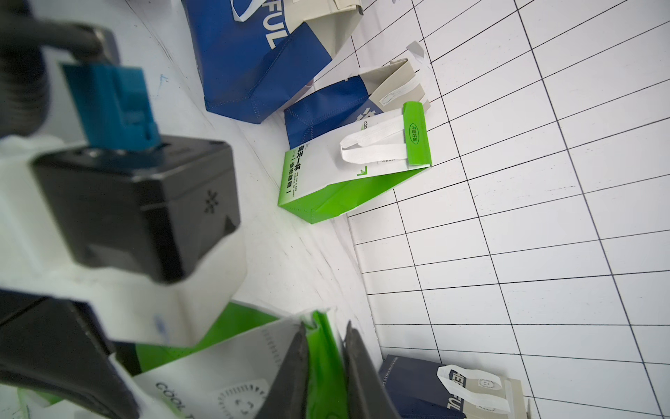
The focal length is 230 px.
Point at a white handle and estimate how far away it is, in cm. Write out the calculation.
Pixel: (368, 153)
Endpoints: (340, 144), (403, 136)
Span in the image = √((403 − 340)² + (144 − 136)²) = 64 px
Physical span ≈ 9.7 cm
Distance from the camera = focal length × physical span ÷ span in the image = 230 × 9.7 ÷ 64 = 34.9 cm
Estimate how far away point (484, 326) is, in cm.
51.8
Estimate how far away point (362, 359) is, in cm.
7.5
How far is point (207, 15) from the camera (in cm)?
33.0
